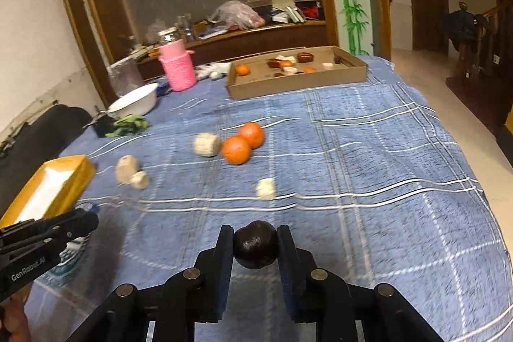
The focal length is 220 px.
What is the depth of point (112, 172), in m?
0.338
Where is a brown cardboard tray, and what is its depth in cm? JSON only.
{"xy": [261, 82], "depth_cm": 40.2}
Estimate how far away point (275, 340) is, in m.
0.124
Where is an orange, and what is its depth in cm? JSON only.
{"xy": [235, 151], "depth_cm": 26.3}
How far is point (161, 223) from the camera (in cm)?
23.2
